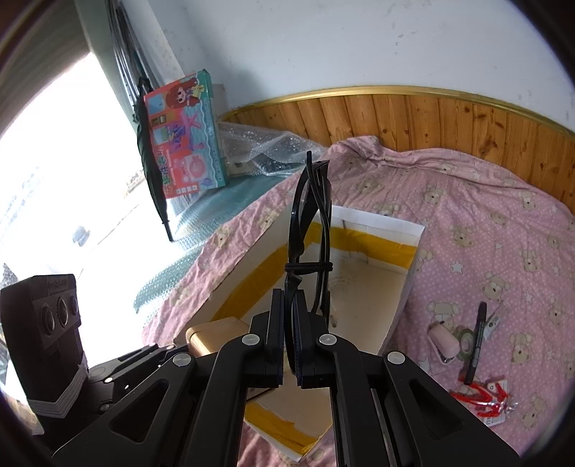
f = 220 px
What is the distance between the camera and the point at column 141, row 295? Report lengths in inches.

21.9 inches

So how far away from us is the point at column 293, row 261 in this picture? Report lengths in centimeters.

14.2 centimeters

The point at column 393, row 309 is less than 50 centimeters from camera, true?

Yes

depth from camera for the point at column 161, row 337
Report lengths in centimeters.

41.9 centimeters

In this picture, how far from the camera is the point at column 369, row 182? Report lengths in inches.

20.9 inches

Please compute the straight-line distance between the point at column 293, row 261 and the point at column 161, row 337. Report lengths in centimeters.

45.5 centimeters

